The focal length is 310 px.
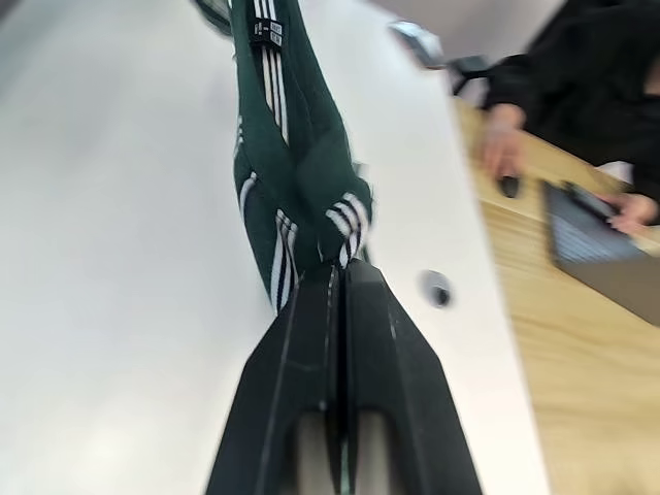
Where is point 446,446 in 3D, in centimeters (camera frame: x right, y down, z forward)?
(1.8, 2.9, 5.0)

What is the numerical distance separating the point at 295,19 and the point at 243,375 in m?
0.163

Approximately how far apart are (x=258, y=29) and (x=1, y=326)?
1.011 feet

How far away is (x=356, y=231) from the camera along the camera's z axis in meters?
0.095

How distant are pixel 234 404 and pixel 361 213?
6.5 centimetres

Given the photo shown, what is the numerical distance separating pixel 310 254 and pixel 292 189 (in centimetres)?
2.8

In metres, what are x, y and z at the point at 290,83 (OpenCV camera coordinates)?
(-0.018, -0.080, 0.139)

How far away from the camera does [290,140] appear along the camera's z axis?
0.123 meters

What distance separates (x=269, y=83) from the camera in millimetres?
137

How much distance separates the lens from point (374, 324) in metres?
0.063

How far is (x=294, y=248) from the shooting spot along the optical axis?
4.06 inches

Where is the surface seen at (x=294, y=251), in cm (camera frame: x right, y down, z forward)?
(-1.2, -0.4, 10.3)

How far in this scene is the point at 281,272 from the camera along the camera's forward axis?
10.5 cm

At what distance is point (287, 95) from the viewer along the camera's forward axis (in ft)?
0.445

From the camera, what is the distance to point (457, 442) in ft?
0.165

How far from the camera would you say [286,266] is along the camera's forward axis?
0.104 metres
